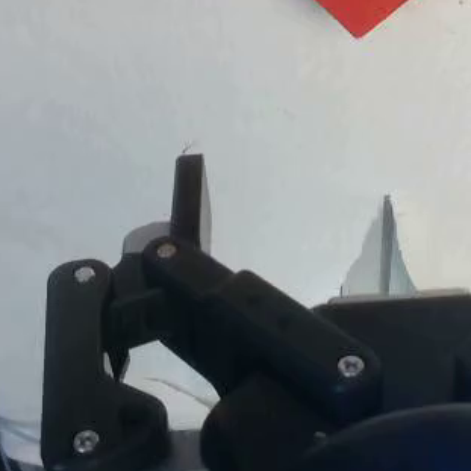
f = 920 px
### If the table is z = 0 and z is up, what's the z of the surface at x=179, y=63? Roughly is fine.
Roughly 0 cm.

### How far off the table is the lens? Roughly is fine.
Roughly 53 cm.

